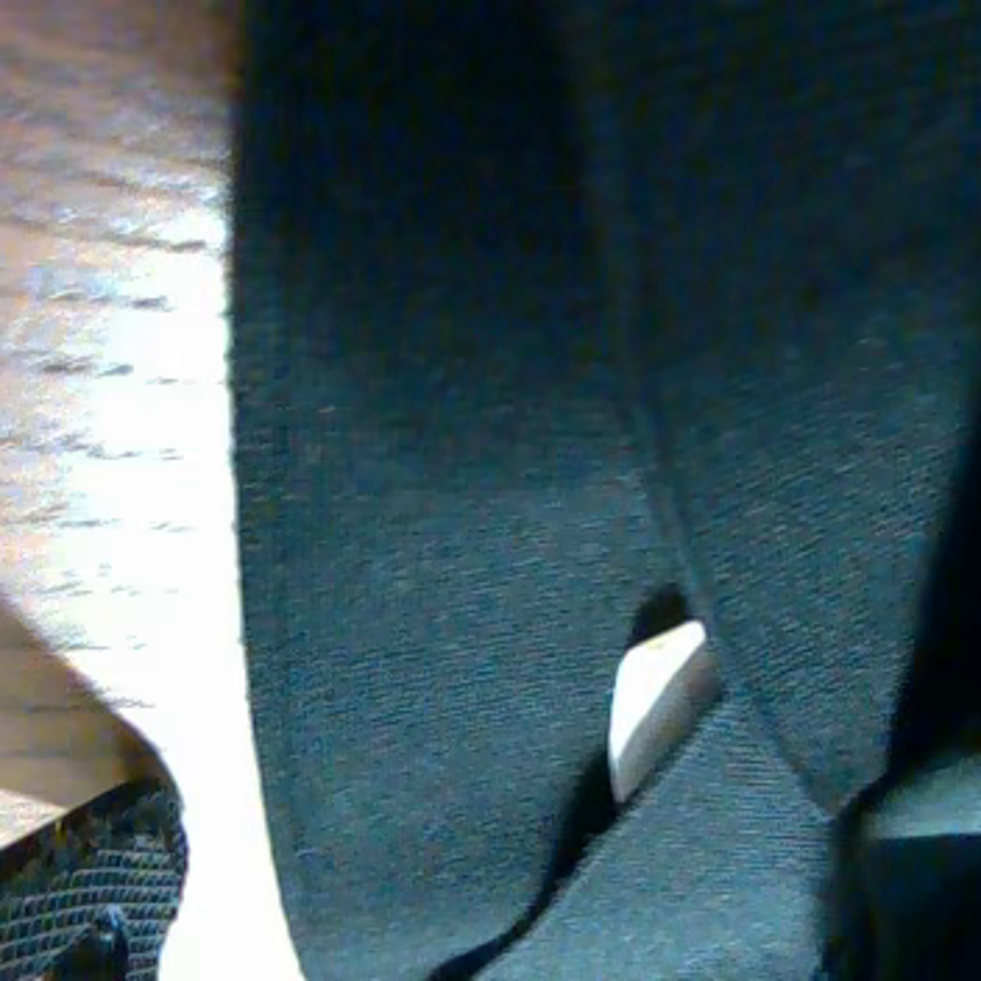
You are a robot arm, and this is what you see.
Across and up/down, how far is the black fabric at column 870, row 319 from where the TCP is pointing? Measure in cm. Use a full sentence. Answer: Before approaching the black fabric at column 870, row 319, the arm must first move 2.3 centimeters right and 5.3 centimeters up.
